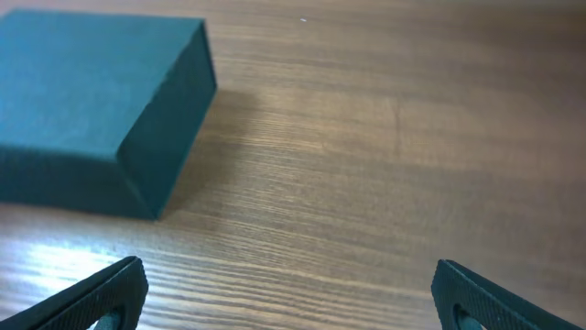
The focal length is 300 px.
The spot at (114, 187) and the spot at (499, 54): which one is nearer to the camera? Answer: Going with the spot at (114, 187).
Guess how far the spot at (305, 290) is from the lens. [millimeters] Answer: I'd estimate 208 mm.
I need the actual distance from the spot at (305, 290) to the spot at (499, 54), not the on-screen one. [millimeters] Answer: It's about 425 mm.
